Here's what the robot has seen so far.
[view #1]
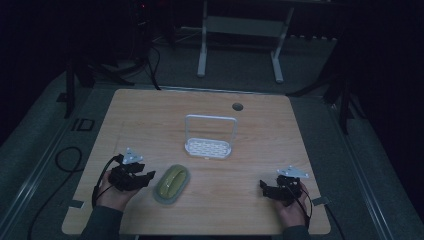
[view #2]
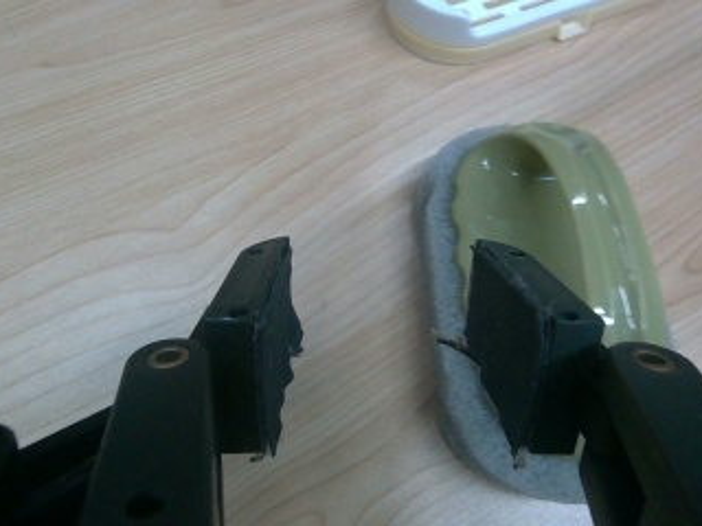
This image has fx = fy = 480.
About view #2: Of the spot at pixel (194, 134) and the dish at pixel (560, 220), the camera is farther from the spot at pixel (194, 134).
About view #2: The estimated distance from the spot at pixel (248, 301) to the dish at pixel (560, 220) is 10.2 cm.
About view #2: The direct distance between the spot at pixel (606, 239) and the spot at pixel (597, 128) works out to 11.4 cm.
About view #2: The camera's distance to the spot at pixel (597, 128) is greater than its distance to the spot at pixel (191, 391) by 16.1 cm.
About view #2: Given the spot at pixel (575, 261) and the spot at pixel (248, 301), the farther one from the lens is the spot at pixel (575, 261).
